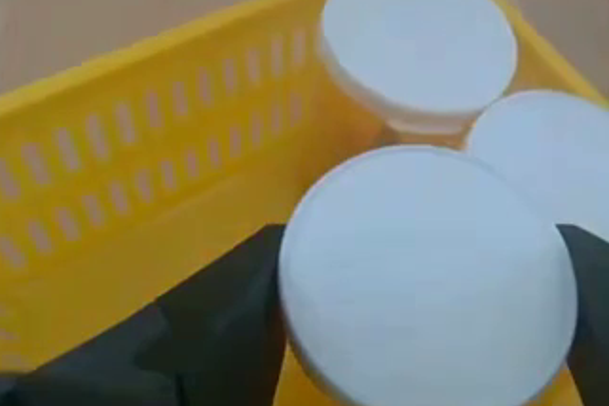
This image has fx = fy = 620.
Input: the white cap near (427, 291), width
Measure in mm.
Output: 47 mm
Input: How distant is the basket near (19, 221) from the white cap near (427, 291) (mm)?
Output: 100 mm
Input: Where along the depth axis is the basket near (19, 221), counting from the camera (mm)?
Output: 141 mm
